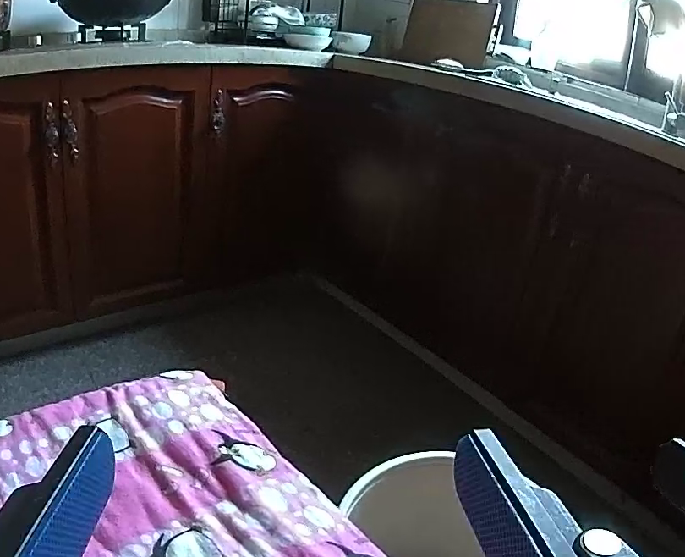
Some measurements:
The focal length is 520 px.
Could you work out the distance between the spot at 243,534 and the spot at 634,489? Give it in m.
1.049 m.
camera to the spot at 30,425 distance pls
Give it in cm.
38.3 cm.
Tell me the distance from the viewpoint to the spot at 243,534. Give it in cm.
33.0 cm.
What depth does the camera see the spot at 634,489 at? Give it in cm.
99.9 cm.
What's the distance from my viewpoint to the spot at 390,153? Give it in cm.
140.8 cm.
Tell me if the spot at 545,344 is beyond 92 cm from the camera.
Yep.
